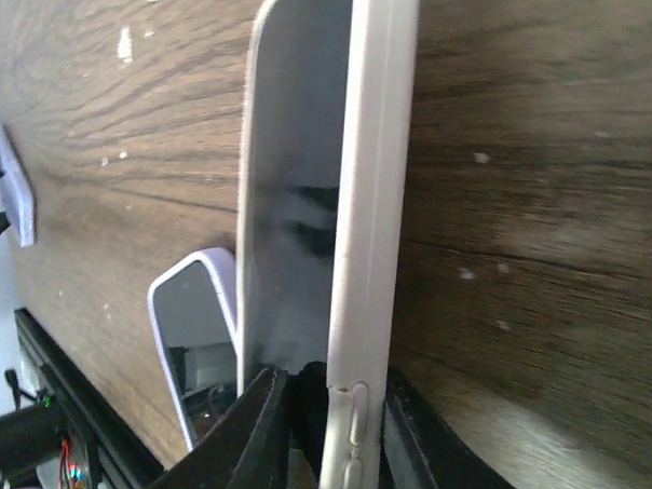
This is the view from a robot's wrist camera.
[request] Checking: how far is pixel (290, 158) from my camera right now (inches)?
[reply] 4.4 inches.
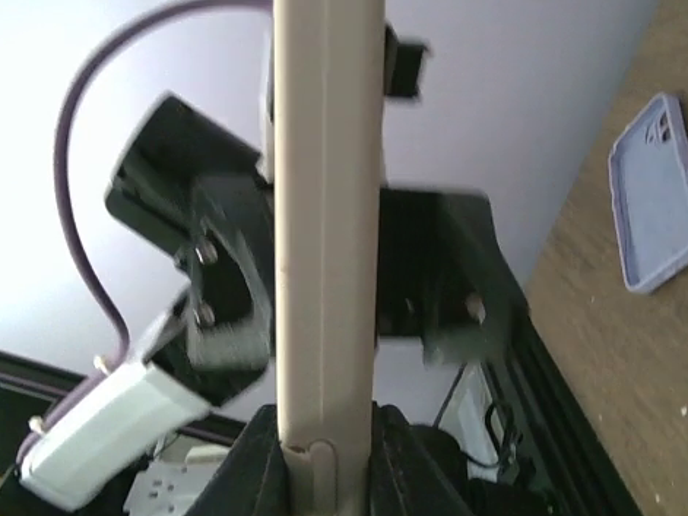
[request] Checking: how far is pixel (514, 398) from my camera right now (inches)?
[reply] 22.4 inches.
